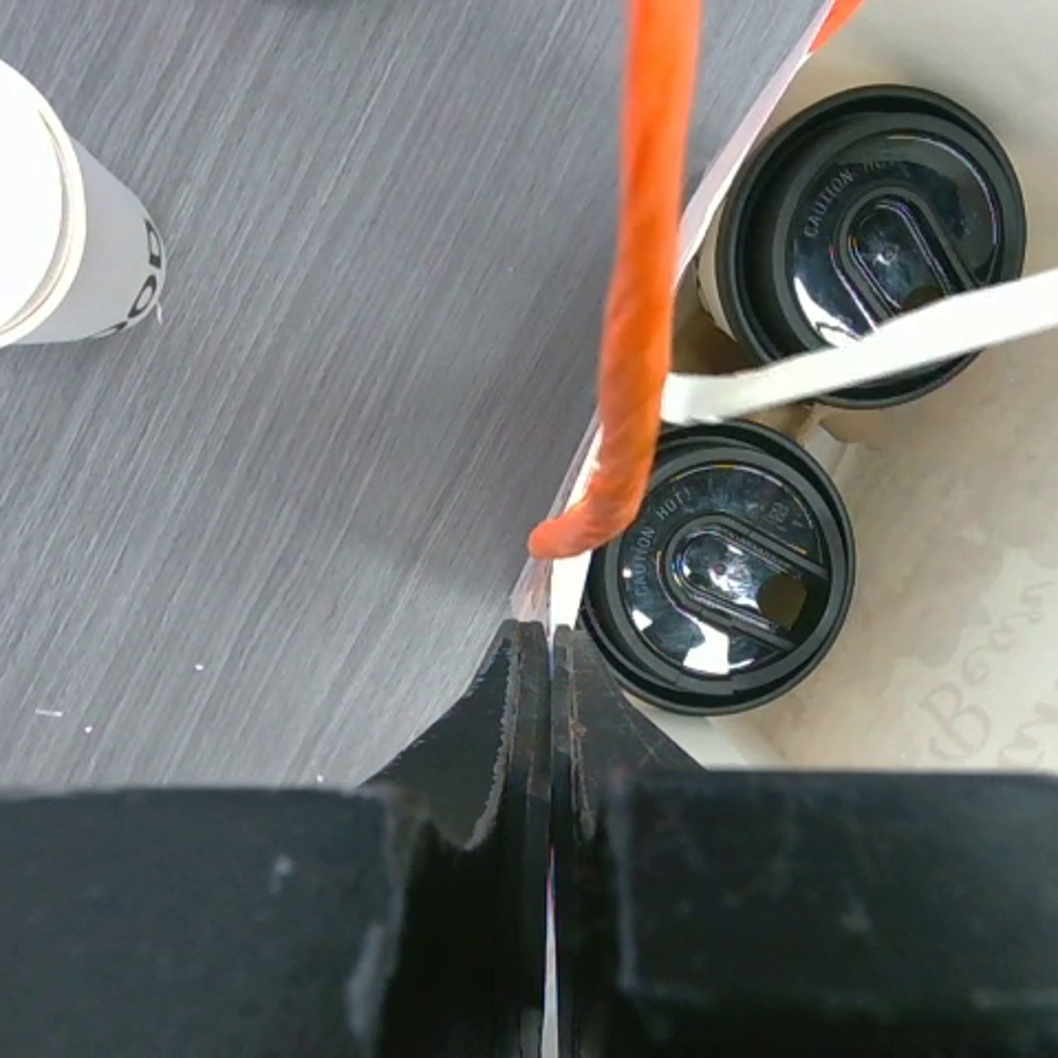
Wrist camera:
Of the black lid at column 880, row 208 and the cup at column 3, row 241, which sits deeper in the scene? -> the black lid
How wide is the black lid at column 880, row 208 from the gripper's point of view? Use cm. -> 9.8 cm
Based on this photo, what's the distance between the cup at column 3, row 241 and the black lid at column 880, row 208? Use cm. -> 25.8 cm
